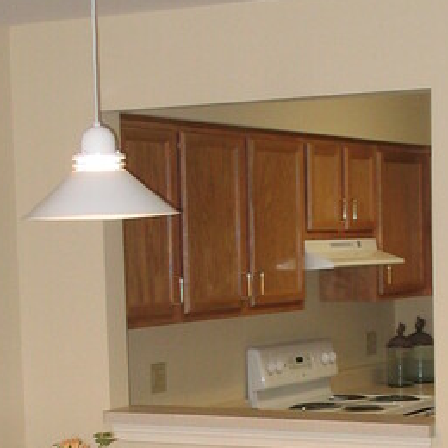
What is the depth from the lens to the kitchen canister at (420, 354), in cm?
774.8
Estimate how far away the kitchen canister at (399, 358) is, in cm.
770.7
